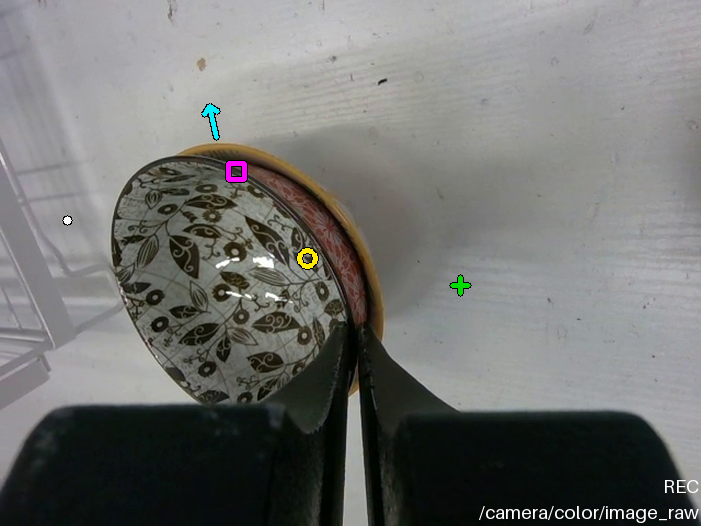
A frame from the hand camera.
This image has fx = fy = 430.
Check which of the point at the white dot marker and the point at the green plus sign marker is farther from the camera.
the point at the white dot marker

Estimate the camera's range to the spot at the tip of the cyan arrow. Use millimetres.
213 millimeters

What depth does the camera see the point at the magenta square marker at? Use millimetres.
139 millimeters

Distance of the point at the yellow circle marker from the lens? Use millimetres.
195 millimeters

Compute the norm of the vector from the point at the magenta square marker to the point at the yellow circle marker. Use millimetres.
64 millimeters

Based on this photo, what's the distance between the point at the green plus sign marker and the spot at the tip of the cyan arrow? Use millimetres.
150 millimeters

